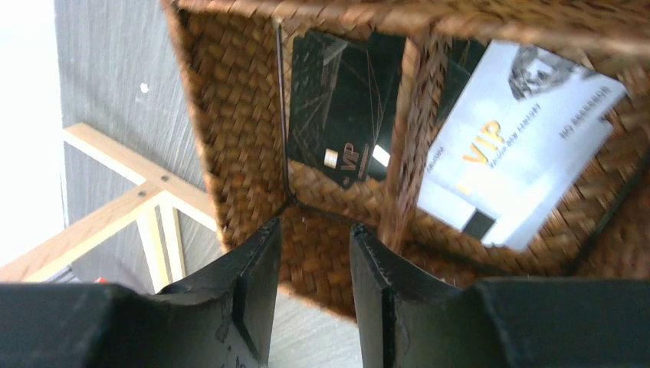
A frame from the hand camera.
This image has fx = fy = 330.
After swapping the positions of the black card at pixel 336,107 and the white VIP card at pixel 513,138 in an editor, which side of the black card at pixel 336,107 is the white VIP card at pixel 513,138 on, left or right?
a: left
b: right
a
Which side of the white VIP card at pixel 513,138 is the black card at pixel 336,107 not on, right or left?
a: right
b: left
a
